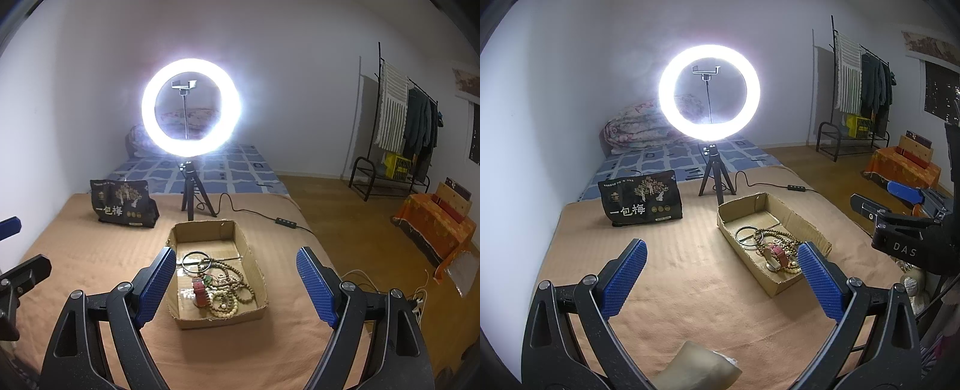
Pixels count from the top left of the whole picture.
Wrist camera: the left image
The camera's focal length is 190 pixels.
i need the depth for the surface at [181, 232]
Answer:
The depth is 448mm.
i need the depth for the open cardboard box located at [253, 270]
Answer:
The depth is 352mm.
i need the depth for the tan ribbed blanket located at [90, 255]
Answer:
The depth is 370mm.
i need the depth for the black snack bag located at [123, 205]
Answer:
The depth is 486mm.
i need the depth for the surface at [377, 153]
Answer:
The depth is 1791mm.
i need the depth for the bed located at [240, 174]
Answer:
The depth is 971mm.
